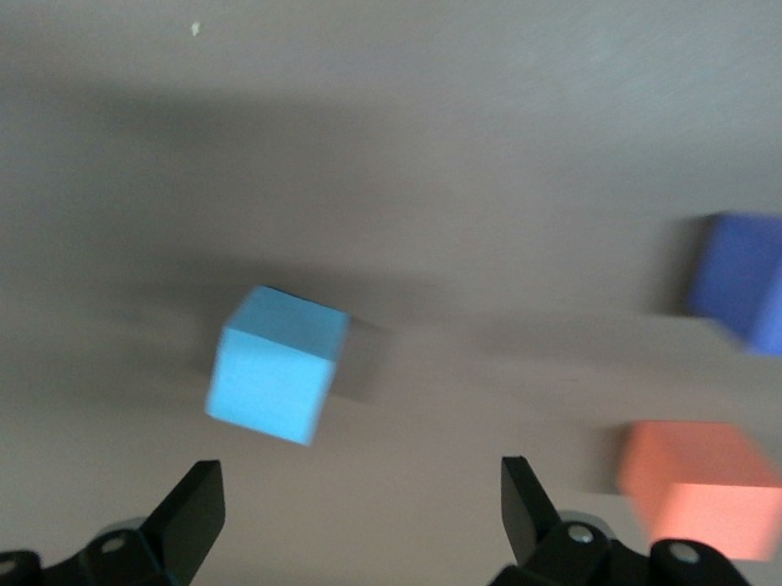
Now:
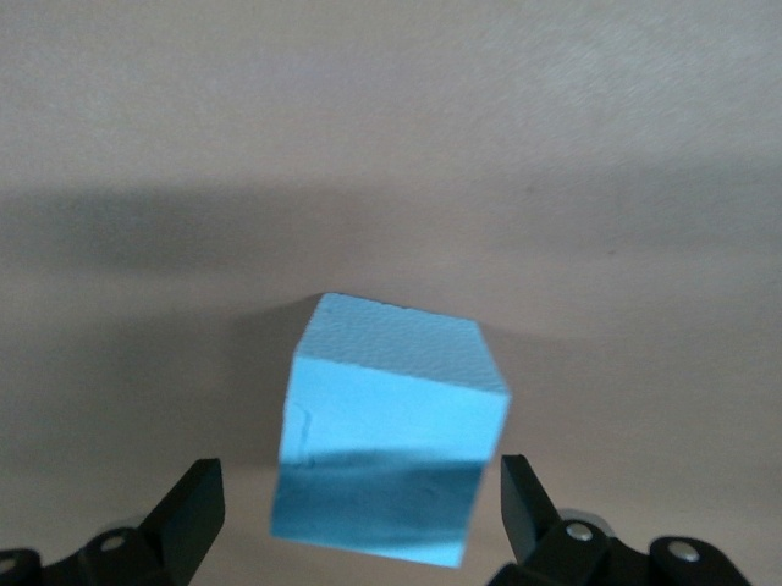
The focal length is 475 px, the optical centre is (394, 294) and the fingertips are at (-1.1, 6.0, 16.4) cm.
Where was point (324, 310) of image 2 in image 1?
[253, 298]
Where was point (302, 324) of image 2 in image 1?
[235, 306]
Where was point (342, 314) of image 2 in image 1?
[263, 301]
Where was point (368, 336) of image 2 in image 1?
[272, 317]
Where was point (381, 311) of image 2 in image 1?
[288, 301]
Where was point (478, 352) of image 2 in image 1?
[333, 333]
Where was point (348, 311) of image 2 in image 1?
[268, 299]
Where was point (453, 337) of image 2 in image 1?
[323, 322]
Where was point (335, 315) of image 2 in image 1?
[258, 302]
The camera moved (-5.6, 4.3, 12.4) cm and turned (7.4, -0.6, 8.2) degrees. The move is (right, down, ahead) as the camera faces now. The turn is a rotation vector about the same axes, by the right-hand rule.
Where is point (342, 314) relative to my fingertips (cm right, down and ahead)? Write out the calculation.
In image 1: (263, 301)
Lens distortion: small
Corrected for the turn = (263, 301) rotated by (-7.4, 0.6, -8.2) degrees = (273, 381)
Disparity in x = 273 − 342 = -69 px
Pixels from centre = 273 − 394 = -121 px
Depth = (focal length × move right − pixels from centre × move ahead) / disparity = (475 × (-5.6) − (-121) × 12.4) / (-69) = (-2660 − (-1500.4)) / (-69) = -1159.6 / (-69) = 16.8 cm
Right of the camera = (x − centre x) × depth / focal length = (342 − 394) × 16.8 / 475 = -1.8 cm
Down from the camera = (y − centre y) × depth / focal length = (314 − 294) × 16.8 / 475 = 0.7 cm
From the fingertips = (right, down, depth) − fingertips = (-1.8, 0.7, 16.8) − (-1.1, 6.0, 16.4) = (-0.7, -5.3, 0.4) cm
If I closed now, would that point be between the fingertips? no
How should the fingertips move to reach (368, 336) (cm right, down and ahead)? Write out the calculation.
In image 1: (272, 317)
Lens distortion: small
Corrected for the turn = (272, 317) rotated by (-7.4, 0.6, -8.2) degrees = (284, 396)
Disparity in x = 284 − 368 = -84 px
Pixels from centre = 284 − 394 = -110 px
Depth = (focal length × move right − pixels from centre × move ahead) / disparity = (475 × (-5.6) − (-110) × 12.4) / (-84) = (-2660 − (-1364)) / (-84) = -1296 / (-84) = 15.4 cm
Right of the camera = (x − centre x) × depth / focal length = (368 − 394) × 15.4 / 475 = -0.8 cm
Down from the camera = (y − centre y) × depth / focal length = (336 − 294) × 15.4 / 475 = 1.4 cm
From the fingertips = (right, down, depth) − fingertips = (-0.8, 1.4, 15.4) − (-1.1, 6.0, 16.4) = (0.3, -4.6, -1.0) cm
If I closed now, would that point be between the fingertips? no
